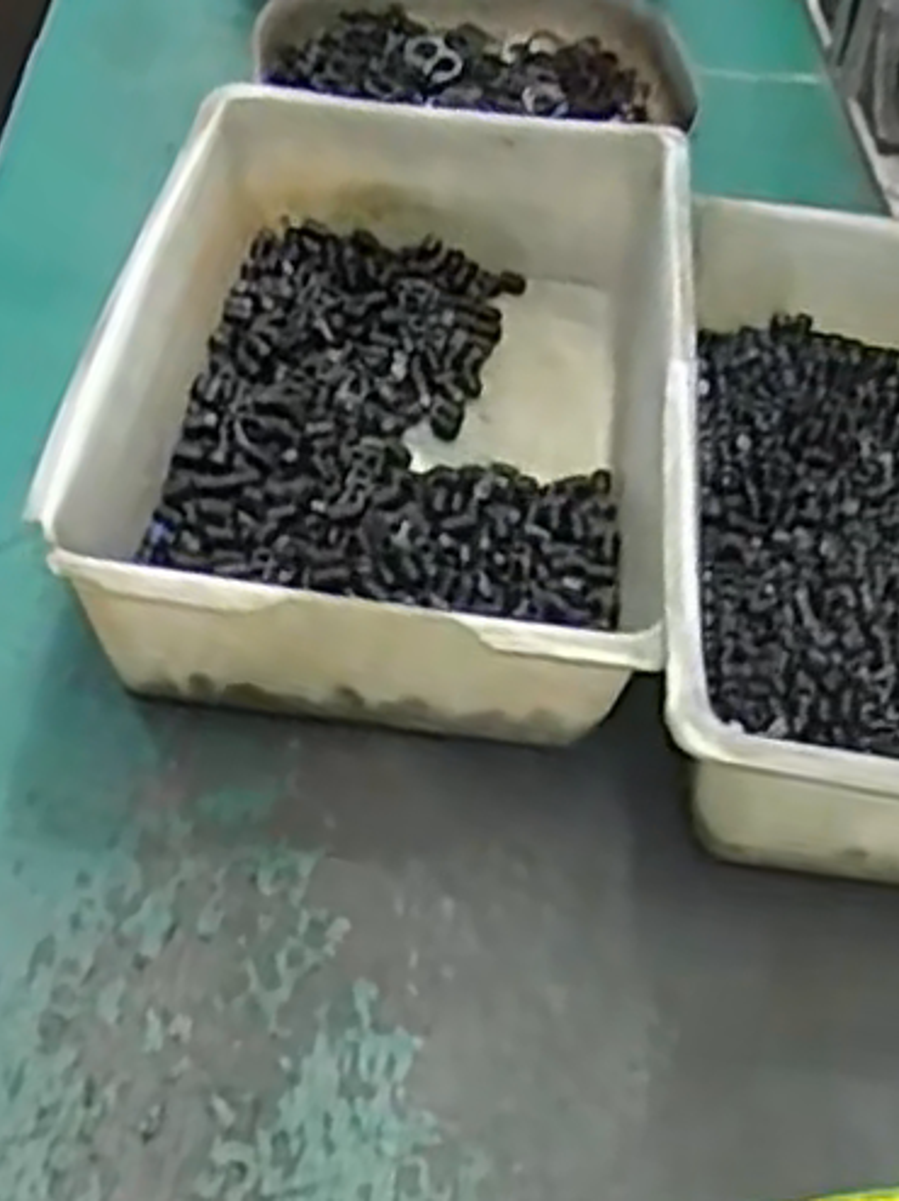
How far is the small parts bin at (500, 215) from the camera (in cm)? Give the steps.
Edges: (29, 490), (662, 490)
Actual span ≈ 16.2 cm
Apparent span = 662 - 29 = 633 px
Focal length ≈ 1500 px
Depth = focal length × actual span / apparent span = 1500 × 16.2 / 633 = 38.4 cm
